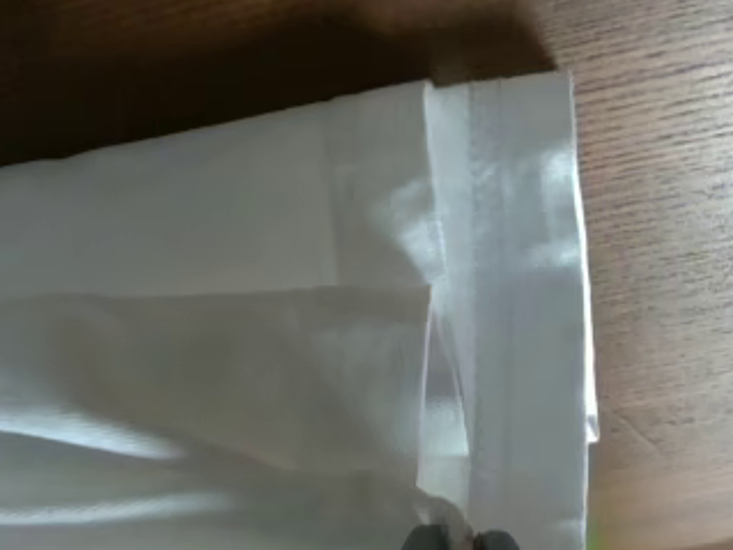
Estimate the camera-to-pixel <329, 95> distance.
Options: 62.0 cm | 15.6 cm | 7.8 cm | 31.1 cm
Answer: 15.6 cm
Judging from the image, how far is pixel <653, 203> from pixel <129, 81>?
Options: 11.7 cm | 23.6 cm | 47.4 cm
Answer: 11.7 cm
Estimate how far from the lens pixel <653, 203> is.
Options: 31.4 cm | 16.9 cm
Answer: 16.9 cm
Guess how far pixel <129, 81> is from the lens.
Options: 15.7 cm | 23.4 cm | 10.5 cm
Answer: 15.7 cm
